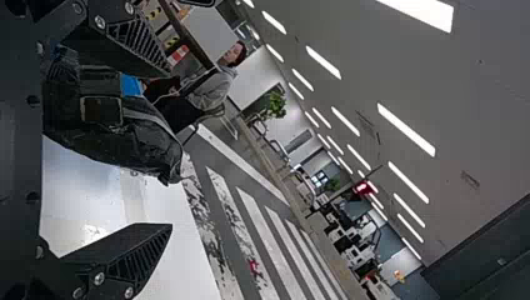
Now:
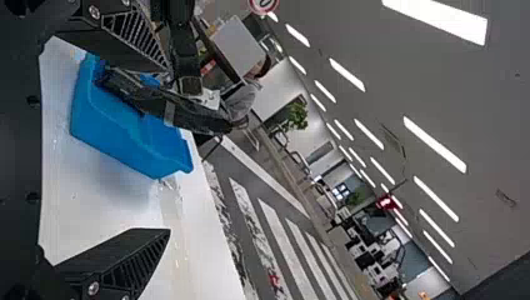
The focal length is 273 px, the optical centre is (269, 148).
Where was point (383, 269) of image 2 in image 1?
[360, 251]
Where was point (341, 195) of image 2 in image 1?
[320, 182]
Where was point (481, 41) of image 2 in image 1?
[448, 29]
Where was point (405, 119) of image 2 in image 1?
[379, 106]
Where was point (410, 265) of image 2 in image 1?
[385, 246]
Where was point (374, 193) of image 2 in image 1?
[351, 179]
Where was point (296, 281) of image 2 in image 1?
[276, 267]
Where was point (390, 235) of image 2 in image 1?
[367, 219]
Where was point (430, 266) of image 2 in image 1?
[404, 247]
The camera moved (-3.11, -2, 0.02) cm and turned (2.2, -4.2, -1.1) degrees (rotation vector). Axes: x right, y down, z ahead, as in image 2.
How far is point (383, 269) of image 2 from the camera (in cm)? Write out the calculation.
In image 1: (360, 251)
Lens distortion: small
With the camera's turn undone = (360, 251) rotated by (-2.2, 4.2, 1.1) degrees = (382, 268)
Shift in x = 382 - 383 = -1 px, too small to triangulate
Estimated depth ≈ 744.9 cm
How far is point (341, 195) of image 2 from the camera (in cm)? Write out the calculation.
In image 1: (320, 182)
Lens distortion: small
With the camera's turn undone = (320, 182) rotated by (-2.2, 4.2, 1.1) degrees = (341, 195)
Shift in x = 341 - 341 = 0 px, too small to triangulate
Estimated depth ≈ 716.8 cm
